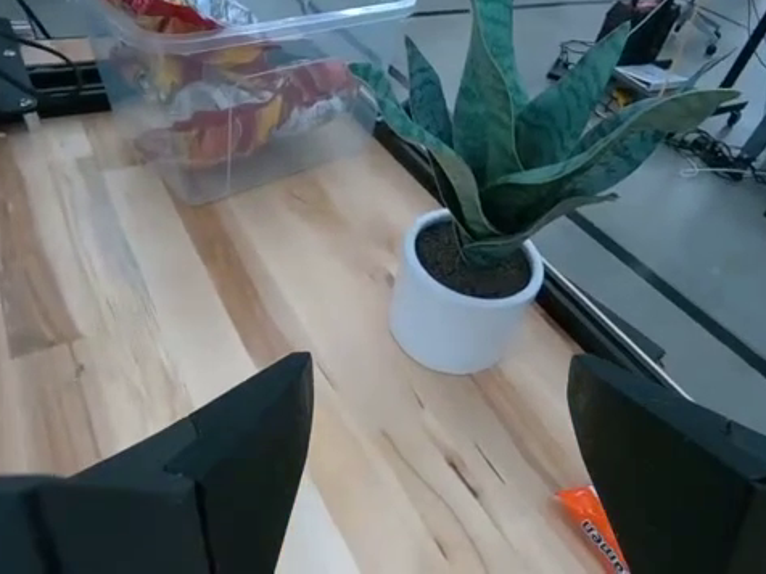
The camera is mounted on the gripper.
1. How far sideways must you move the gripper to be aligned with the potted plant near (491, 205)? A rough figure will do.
Estimate: 4cm right.
